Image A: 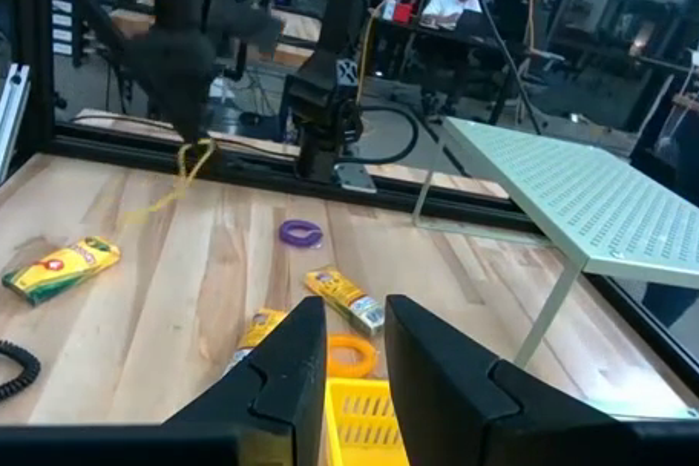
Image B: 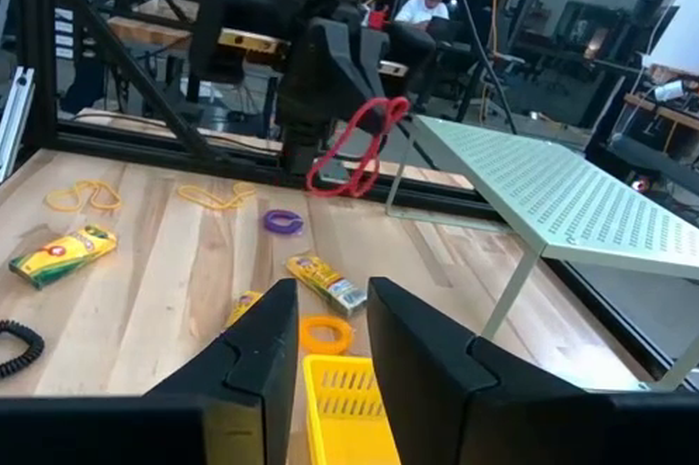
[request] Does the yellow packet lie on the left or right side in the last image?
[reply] Left
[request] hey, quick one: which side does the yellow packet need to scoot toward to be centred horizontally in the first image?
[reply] Right
